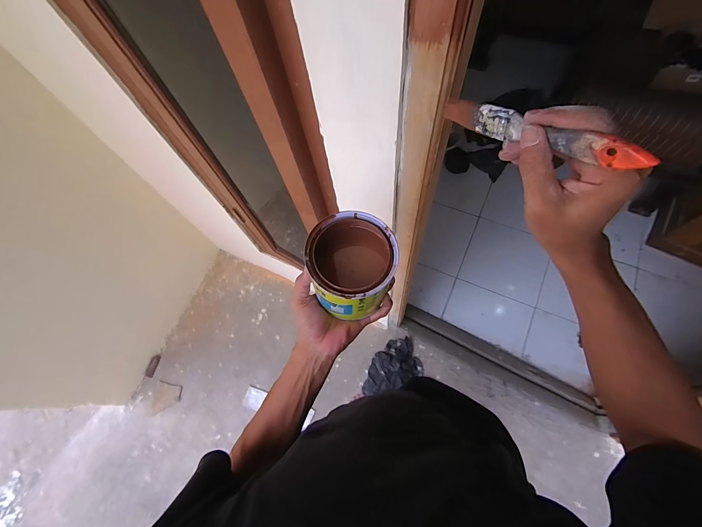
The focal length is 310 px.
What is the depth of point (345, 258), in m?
0.35
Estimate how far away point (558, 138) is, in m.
0.24
